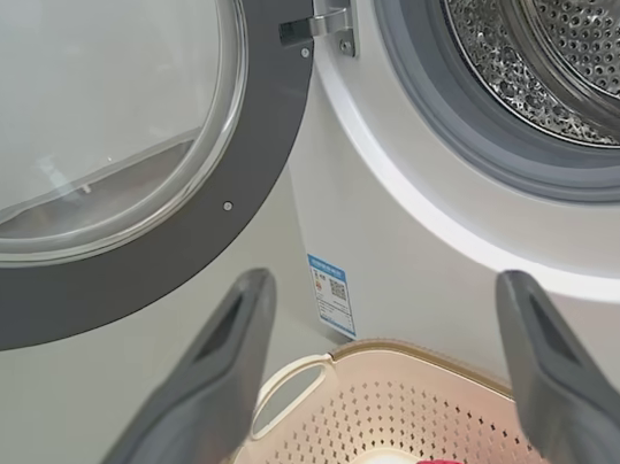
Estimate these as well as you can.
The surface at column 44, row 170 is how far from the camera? 363 mm
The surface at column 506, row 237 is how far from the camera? 457 mm
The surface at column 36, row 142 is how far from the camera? 353 mm
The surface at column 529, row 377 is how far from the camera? 78 mm
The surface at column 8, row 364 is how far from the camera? 771 mm
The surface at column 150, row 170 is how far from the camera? 406 mm
